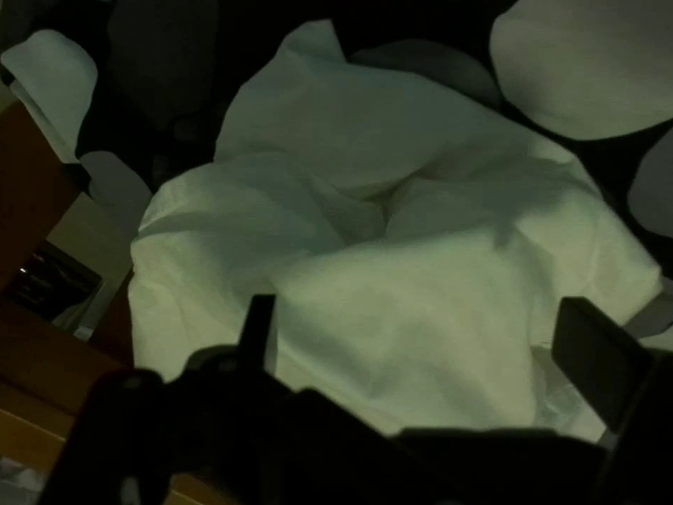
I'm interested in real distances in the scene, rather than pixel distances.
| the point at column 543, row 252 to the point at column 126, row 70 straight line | 27.7 centimeters |
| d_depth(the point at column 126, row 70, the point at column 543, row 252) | 9.0 centimeters |
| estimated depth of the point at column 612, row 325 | 14.0 centimeters |
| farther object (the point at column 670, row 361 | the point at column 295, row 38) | The point at column 295, row 38 |
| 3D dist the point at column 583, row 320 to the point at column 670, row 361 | 2.7 centimeters |
